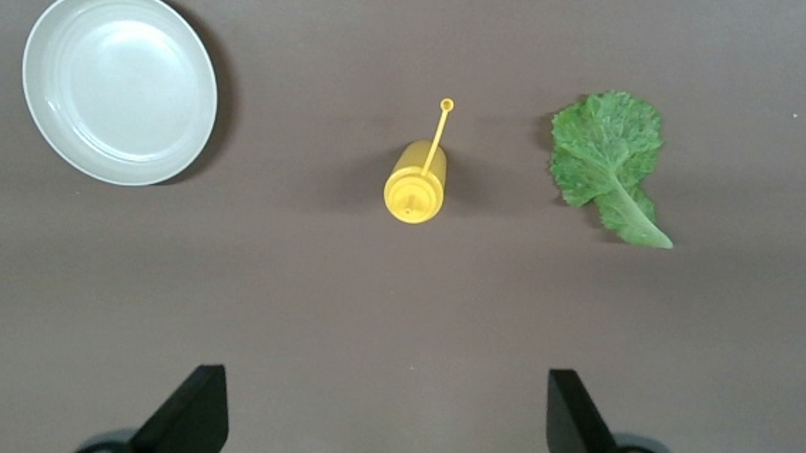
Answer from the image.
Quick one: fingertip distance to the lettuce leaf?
43.0 cm
